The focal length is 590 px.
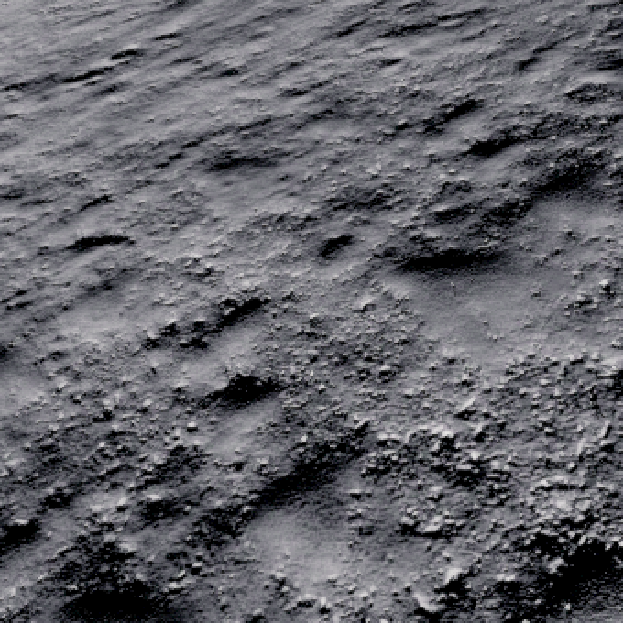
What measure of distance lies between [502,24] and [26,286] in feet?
27.1

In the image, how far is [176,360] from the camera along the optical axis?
6677mm

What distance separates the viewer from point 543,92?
24.0 ft

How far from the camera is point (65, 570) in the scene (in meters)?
5.62

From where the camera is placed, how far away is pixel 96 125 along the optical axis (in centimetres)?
1162

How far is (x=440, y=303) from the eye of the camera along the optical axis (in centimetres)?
587

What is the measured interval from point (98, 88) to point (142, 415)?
9.42m

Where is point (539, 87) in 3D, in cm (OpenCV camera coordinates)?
(316, -310, 740)

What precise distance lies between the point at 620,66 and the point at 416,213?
360 cm

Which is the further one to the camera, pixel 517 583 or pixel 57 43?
pixel 57 43

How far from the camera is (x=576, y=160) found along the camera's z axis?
6.35 meters

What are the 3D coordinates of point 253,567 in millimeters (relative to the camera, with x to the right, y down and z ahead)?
(-400, 1911, 5008)

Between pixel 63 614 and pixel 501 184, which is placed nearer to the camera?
pixel 63 614

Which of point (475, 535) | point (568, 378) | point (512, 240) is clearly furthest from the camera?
point (512, 240)

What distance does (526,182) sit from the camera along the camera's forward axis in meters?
6.43

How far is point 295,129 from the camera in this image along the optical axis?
8.92 m

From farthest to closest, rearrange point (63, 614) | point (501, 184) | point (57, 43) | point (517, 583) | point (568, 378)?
point (57, 43)
point (501, 184)
point (63, 614)
point (568, 378)
point (517, 583)

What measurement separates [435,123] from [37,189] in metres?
6.95

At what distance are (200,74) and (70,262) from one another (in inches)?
205

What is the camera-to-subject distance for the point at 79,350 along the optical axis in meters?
7.32

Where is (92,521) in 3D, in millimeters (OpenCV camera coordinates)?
(-1877, 1770, 5817)

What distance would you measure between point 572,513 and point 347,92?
7.06 metres
